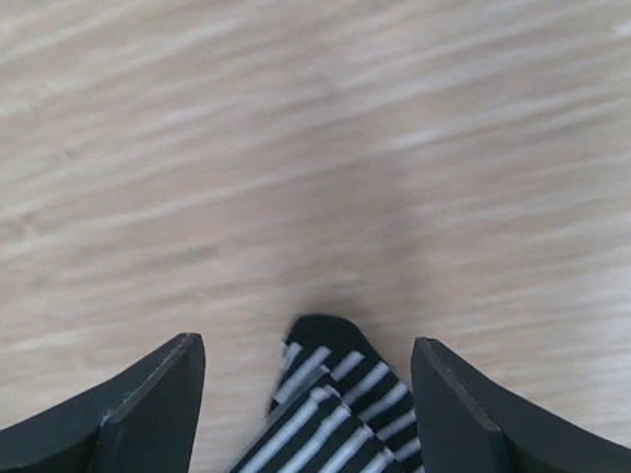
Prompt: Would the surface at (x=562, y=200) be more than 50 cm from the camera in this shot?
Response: no

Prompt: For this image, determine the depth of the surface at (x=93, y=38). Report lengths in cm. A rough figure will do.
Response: About 25 cm.

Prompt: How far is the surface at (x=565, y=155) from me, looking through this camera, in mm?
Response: The camera is 199 mm from the surface at (x=565, y=155).

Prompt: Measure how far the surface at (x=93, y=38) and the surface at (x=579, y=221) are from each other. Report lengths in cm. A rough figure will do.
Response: Roughly 20 cm in a straight line.

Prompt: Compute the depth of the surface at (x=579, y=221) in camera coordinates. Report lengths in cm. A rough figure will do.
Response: Depth: 20 cm.

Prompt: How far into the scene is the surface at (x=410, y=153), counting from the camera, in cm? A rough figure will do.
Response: It's 21 cm away.

